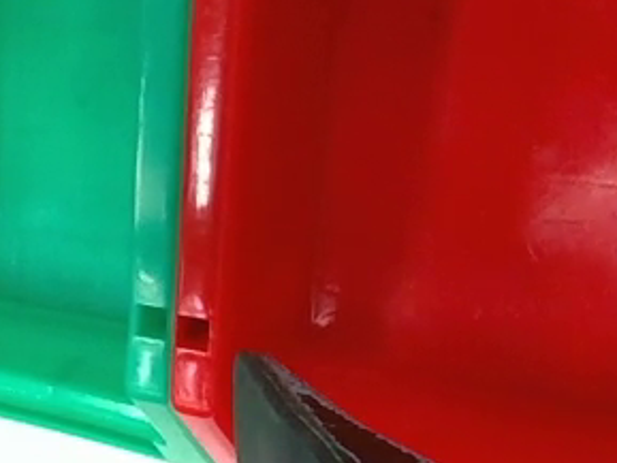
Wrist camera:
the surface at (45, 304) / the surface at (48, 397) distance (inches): 1.9
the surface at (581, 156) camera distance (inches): 9.4
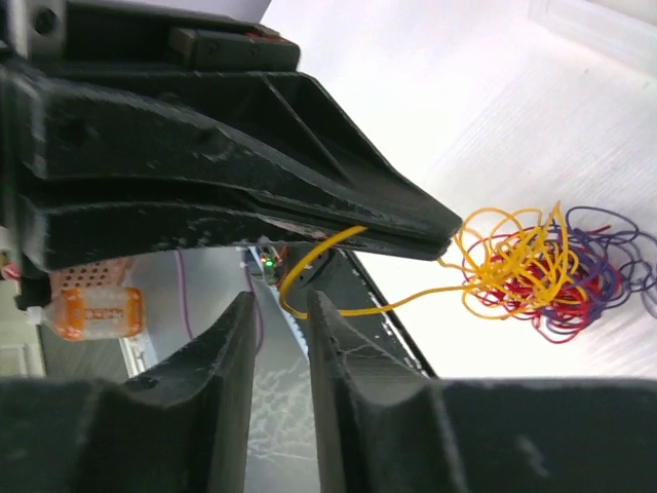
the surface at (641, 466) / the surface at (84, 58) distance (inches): 5.5
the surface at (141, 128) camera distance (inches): 4.0
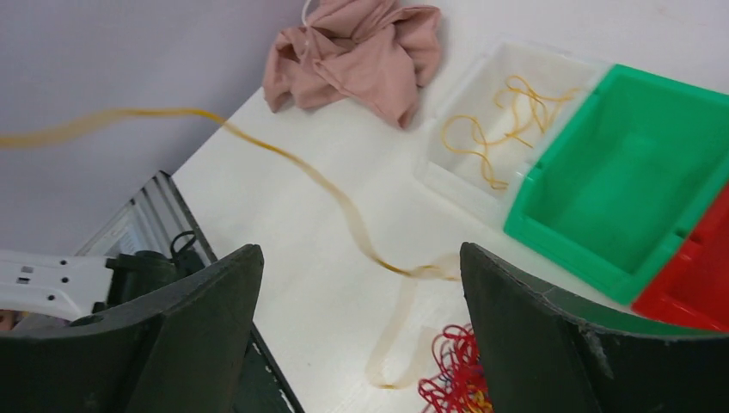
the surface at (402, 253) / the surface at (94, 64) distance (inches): 20.5
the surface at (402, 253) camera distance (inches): 17.1
